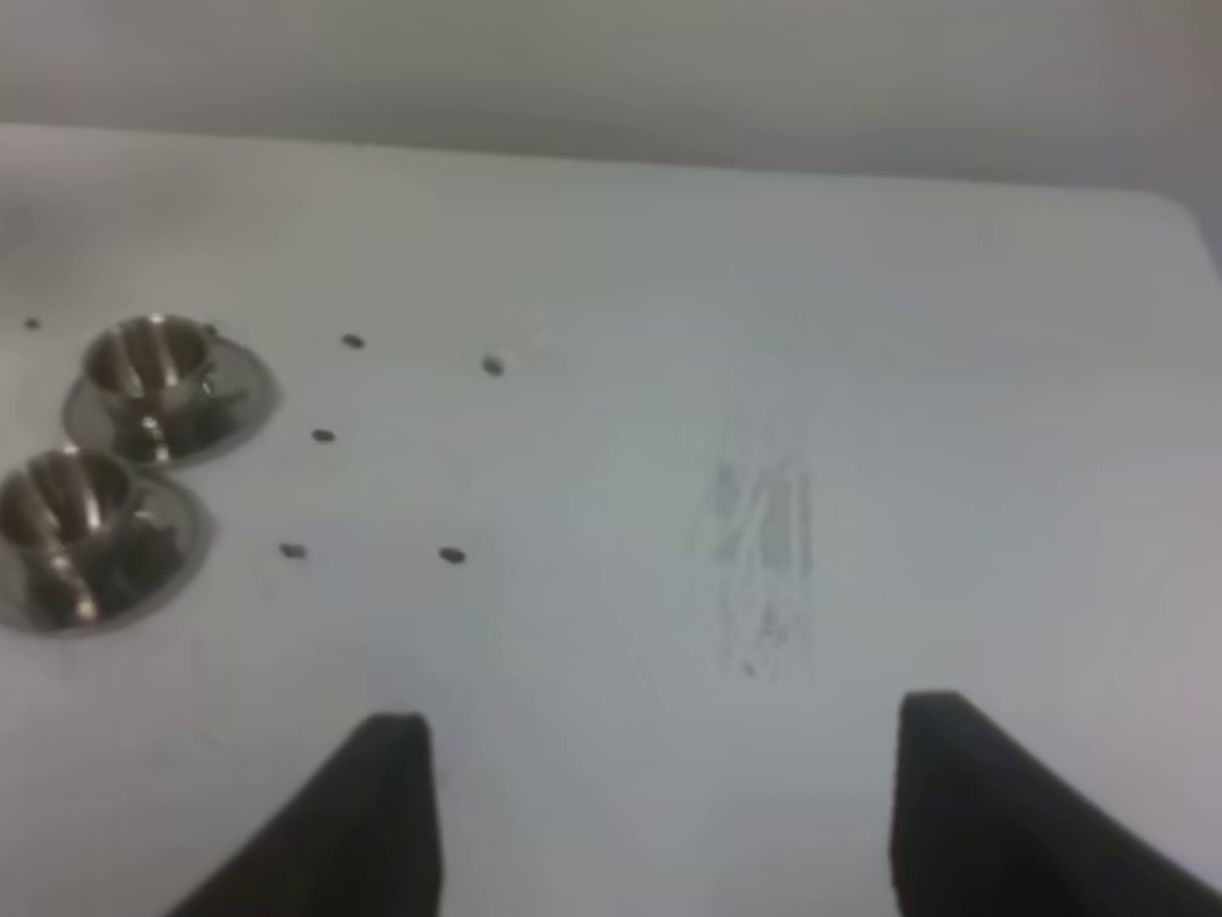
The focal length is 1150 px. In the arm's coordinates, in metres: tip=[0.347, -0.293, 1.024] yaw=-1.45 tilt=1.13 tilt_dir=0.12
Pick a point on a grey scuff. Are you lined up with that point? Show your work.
Grey scuff: at (764, 545)
Spot straight below the gripper: below the image
Gap right in the image ~ 0.067 m
Gap up in the image ~ 0.272 m
Image right, in the arm's axes = (cos(yaw), sin(yaw)) = (cos(-1.45), sin(-1.45)) = (0.121, -0.993)
Image up, in the arm's axes = (-sin(yaw), cos(yaw)) = (0.993, 0.121)
Move = gap right * image right + gap up * image up = 0.067 * (0.121, -0.993) + 0.272 * (0.993, 0.121) = (0.278, -0.034) m
New position = tip + move = (0.347, -0.293) + (0.278, -0.034) = (0.625, -0.327) m
Length of the move = sqrt(0.278**2 + (-0.034)**2) = 0.280 m
Lined up (within 0.02 m)? 0.280 >= 0.02, so no
